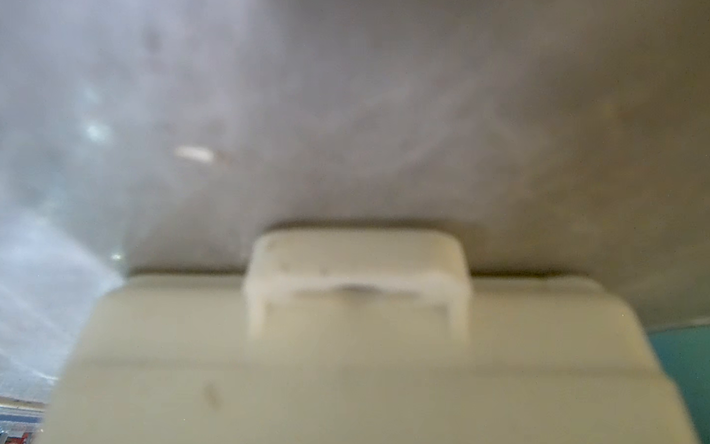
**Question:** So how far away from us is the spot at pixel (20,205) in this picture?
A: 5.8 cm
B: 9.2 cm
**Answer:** A

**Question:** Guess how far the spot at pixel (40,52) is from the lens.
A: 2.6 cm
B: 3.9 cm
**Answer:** B

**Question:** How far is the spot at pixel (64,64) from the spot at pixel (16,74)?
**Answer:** 0.8 cm.

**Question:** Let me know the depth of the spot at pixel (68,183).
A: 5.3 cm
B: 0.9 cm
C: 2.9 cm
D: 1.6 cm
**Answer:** A

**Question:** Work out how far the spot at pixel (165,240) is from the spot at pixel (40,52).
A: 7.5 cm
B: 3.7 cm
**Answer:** B

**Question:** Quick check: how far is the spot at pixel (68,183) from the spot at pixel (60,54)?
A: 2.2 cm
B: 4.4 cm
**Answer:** A

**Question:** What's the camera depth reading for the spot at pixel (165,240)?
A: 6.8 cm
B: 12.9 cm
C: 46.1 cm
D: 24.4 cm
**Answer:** A

